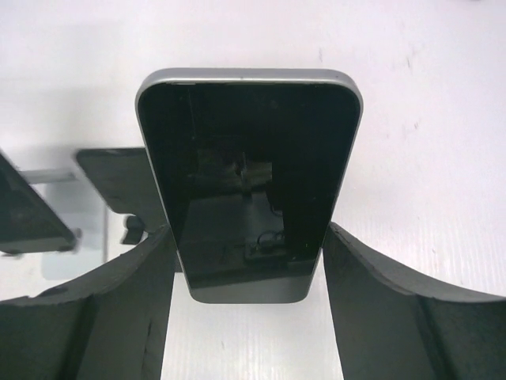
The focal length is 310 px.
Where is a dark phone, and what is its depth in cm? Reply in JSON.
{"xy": [248, 154], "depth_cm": 10.9}
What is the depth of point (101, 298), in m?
0.074
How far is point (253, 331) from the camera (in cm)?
28.3
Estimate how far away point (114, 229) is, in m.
0.313
